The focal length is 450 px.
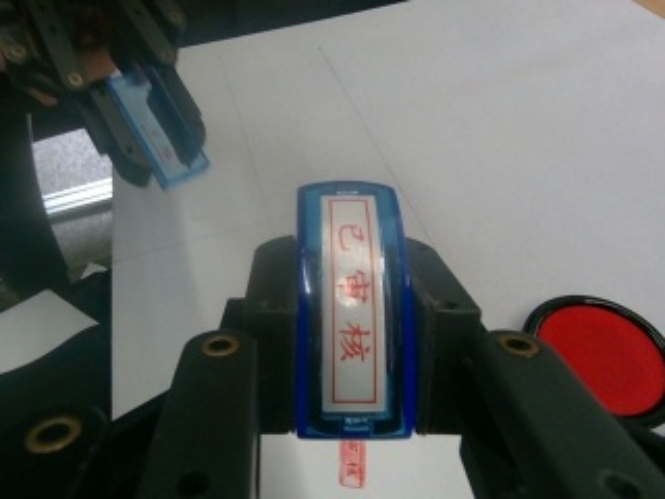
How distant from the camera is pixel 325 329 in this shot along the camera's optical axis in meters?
0.08

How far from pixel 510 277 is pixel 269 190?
0.17m

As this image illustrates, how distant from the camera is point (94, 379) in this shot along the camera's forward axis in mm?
266

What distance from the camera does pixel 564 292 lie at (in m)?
0.26

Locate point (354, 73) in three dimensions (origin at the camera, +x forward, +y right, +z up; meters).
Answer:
(0.398, 0.019, 0.154)

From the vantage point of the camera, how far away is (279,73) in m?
0.41

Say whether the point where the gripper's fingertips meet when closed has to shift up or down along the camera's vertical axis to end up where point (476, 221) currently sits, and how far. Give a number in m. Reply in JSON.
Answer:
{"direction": "up", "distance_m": 0.024}

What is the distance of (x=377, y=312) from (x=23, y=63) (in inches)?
7.36

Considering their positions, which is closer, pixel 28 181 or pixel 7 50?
pixel 7 50

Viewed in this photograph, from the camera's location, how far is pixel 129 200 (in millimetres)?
319

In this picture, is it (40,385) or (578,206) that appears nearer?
(40,385)

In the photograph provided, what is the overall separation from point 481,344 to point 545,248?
231 millimetres

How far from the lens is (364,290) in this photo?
0.273ft

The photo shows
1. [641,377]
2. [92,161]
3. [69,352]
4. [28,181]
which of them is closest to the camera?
[641,377]

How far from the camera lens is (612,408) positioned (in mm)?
210

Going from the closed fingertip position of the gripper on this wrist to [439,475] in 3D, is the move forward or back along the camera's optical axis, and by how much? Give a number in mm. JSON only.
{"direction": "forward", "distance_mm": 93}

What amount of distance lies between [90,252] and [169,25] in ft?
3.68

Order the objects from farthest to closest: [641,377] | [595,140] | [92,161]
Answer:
1. [92,161]
2. [595,140]
3. [641,377]

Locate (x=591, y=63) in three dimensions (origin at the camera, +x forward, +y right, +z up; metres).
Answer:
(0.390, 0.215, 0.155)

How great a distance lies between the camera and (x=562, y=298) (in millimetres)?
244

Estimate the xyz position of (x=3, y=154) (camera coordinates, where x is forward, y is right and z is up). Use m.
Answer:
(0.345, -0.266, 0.077)

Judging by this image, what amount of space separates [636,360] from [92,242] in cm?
125.5

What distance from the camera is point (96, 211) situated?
1248 millimetres

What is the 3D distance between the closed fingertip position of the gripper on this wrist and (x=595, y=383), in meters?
0.17

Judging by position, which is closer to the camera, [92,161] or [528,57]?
[528,57]

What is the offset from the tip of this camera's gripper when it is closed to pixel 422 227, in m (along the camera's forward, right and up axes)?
(0.180, 0.056, 0.020)
